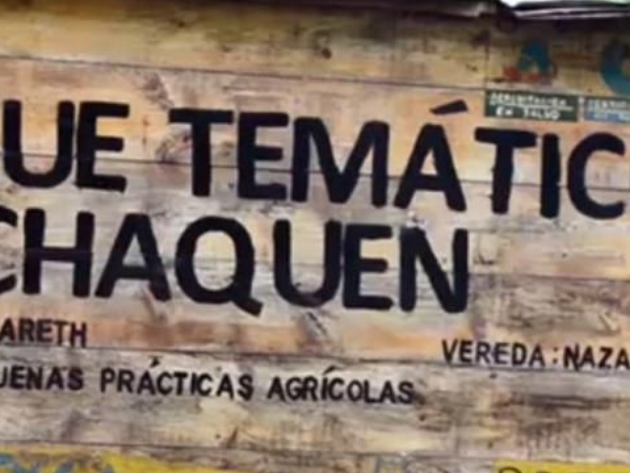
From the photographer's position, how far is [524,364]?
3621 mm

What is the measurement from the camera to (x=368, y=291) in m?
3.58

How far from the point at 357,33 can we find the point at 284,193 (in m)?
0.39

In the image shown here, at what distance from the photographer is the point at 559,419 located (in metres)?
3.63

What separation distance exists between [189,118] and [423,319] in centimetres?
67

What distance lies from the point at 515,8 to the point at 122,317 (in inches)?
42.6

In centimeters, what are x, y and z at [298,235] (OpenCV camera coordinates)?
(-4, 0, 356)

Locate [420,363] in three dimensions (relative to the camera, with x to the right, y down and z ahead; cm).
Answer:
(23, 28, 358)

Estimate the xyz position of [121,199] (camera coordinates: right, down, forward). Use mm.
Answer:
(-413, -80, 3478)

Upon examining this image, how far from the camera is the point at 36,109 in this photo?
346 cm

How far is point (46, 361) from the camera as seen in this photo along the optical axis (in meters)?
3.42

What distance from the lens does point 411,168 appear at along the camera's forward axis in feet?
11.9

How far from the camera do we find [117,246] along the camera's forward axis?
11.4 feet

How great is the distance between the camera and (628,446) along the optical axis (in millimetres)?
3657

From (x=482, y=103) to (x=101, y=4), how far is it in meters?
0.86

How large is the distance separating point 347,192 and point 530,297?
1.53 feet

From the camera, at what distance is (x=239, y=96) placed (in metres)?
3.56

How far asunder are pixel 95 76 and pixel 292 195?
0.50 m
